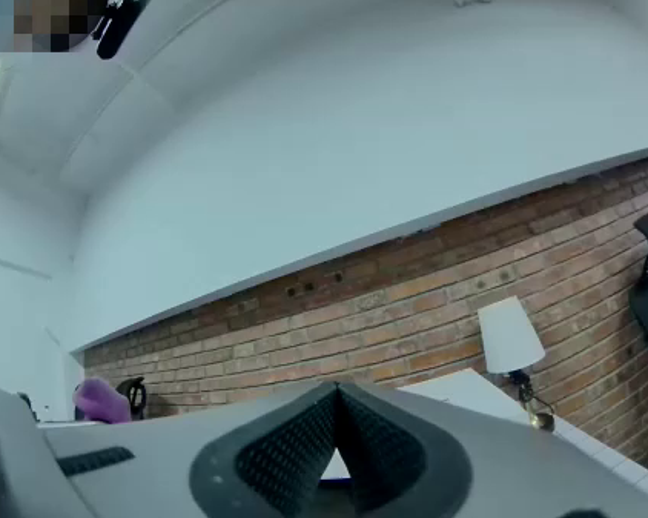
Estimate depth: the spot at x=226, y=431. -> 0.062 metres
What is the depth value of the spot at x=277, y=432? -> 0.065 metres
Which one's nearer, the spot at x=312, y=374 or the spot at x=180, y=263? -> The spot at x=312, y=374
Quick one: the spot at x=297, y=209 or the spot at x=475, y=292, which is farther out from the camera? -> The spot at x=297, y=209
